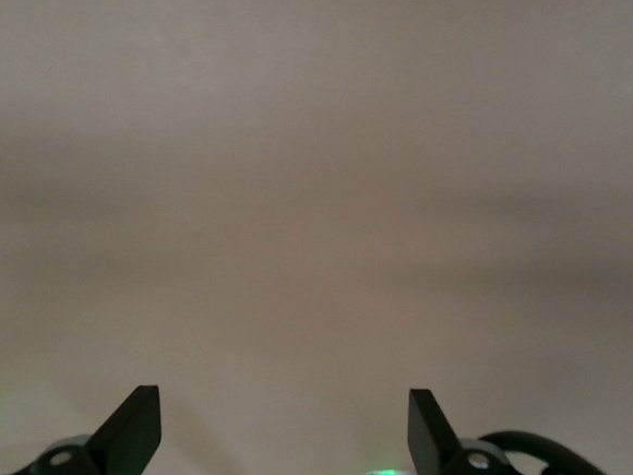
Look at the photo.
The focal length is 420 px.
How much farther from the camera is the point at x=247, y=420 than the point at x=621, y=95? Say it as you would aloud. Eight inches.
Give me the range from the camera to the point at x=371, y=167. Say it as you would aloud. Twenty-one inches.
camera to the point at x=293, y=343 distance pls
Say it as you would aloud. Twenty-four inches.
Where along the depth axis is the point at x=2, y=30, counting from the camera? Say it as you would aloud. Twenty-one inches.
